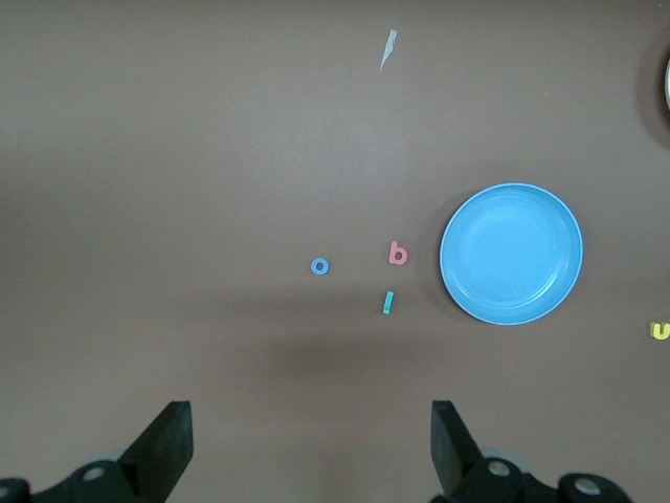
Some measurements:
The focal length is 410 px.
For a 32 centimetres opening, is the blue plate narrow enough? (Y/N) Y
